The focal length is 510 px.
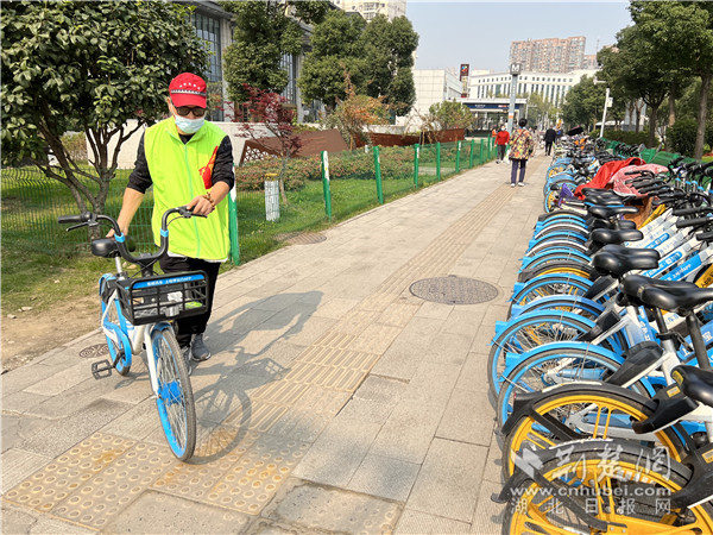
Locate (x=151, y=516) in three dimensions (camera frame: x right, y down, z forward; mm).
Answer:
(-991, 1204, 2457)

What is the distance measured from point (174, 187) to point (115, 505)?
195cm

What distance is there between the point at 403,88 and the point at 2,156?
38852mm

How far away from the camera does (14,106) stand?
19.0ft

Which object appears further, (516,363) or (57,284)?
(57,284)

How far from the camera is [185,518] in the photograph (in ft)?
8.02

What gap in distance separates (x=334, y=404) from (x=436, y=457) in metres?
0.83

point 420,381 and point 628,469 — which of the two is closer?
point 628,469

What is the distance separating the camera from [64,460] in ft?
9.48

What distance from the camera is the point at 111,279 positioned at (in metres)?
3.42

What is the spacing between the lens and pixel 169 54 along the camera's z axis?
6922mm

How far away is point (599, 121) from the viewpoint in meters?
66.1

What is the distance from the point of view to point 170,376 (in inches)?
111

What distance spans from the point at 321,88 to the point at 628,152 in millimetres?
24959

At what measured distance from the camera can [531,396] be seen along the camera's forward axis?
6.97 feet

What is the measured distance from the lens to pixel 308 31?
149ft

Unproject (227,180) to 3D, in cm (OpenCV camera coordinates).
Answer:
(-86, -58, 339)

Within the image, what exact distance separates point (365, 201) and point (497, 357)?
8129mm

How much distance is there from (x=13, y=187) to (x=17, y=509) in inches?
247

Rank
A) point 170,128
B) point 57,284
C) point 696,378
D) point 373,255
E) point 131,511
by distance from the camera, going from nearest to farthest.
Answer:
point 696,378
point 131,511
point 170,128
point 57,284
point 373,255

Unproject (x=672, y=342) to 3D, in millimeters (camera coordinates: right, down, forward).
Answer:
(1289, 308, 2076)

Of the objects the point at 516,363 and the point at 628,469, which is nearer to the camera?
the point at 628,469

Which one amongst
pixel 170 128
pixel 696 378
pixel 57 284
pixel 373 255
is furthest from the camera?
pixel 373 255
